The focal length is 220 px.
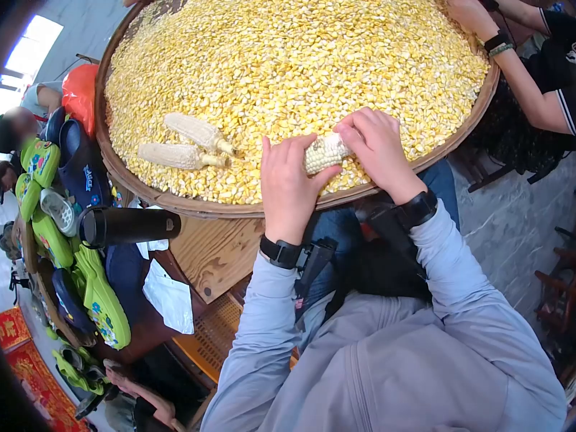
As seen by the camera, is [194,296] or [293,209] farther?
[194,296]

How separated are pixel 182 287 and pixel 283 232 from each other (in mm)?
349

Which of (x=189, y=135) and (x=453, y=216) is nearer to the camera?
(x=189, y=135)

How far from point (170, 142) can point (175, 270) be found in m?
0.30

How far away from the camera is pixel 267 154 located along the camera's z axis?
1.012 ft

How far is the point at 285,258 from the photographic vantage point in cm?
29.1

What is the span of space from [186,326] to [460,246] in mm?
609

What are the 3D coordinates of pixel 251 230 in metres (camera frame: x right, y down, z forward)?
(-0.074, 0.028, 0.438)

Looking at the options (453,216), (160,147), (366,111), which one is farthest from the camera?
(453,216)

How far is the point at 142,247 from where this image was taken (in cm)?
47.2

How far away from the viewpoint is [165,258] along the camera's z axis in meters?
0.49

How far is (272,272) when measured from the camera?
0.956 ft

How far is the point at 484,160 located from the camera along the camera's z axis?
695mm

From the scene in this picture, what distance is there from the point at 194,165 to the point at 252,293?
9.50 inches

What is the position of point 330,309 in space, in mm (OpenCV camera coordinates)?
(75, 171, 372)

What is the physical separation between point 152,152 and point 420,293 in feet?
1.91

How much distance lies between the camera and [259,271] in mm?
302

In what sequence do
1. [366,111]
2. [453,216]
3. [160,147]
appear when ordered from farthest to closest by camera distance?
1. [453,216]
2. [160,147]
3. [366,111]

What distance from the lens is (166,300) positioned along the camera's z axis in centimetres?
49.6

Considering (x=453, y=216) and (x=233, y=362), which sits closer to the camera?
(x=233, y=362)

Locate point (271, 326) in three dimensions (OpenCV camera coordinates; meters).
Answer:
(-0.028, 0.164, 0.300)

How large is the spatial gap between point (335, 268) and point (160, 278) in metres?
0.44

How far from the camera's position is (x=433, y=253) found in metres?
0.26
